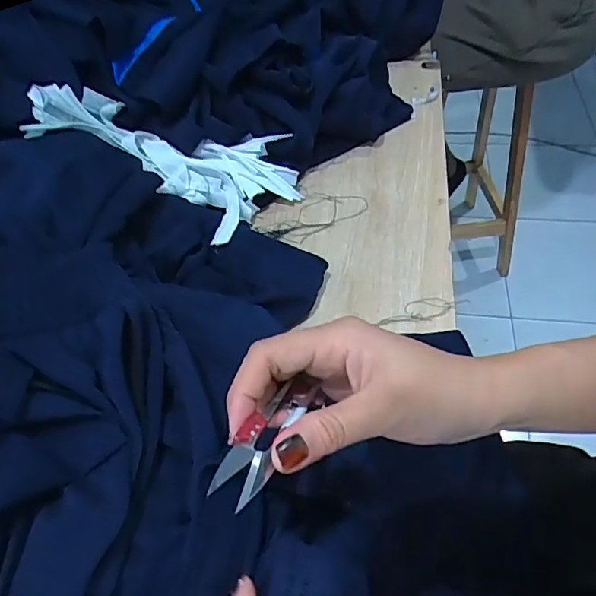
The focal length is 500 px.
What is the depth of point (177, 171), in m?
0.473
